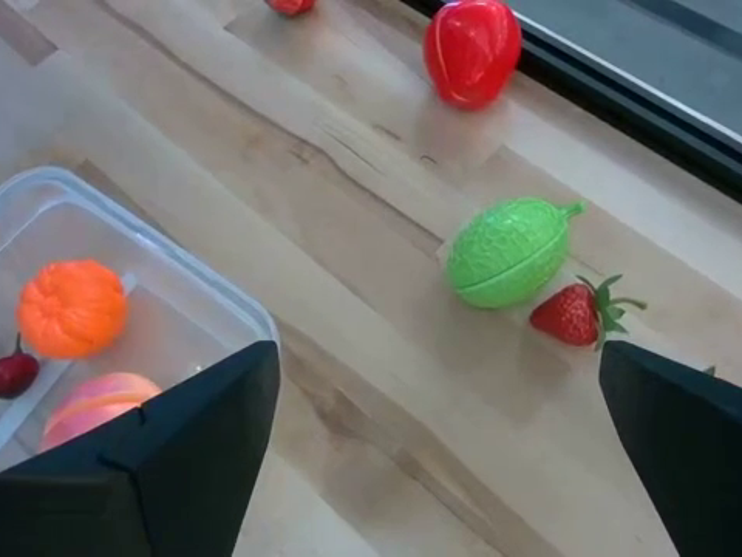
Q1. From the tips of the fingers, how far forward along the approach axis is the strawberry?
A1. 128 mm

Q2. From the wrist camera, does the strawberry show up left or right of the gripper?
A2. right

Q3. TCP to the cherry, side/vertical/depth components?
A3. left: 218 mm, down: 85 mm and forward: 131 mm

